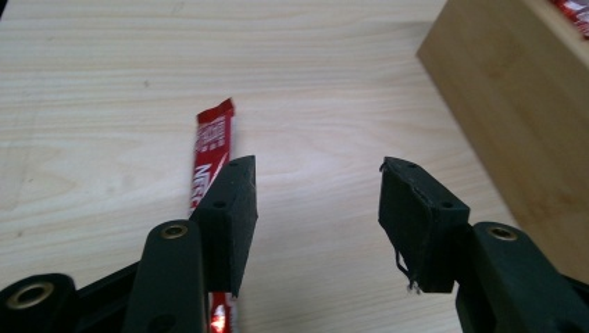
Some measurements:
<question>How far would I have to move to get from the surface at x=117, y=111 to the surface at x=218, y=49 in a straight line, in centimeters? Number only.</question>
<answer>8.0</answer>
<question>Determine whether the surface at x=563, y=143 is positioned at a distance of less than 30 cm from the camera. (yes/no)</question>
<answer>Yes.</answer>
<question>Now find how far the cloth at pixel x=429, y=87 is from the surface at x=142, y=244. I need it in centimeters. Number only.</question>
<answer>Not found.</answer>
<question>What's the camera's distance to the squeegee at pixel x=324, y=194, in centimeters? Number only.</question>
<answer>Not found.</answer>
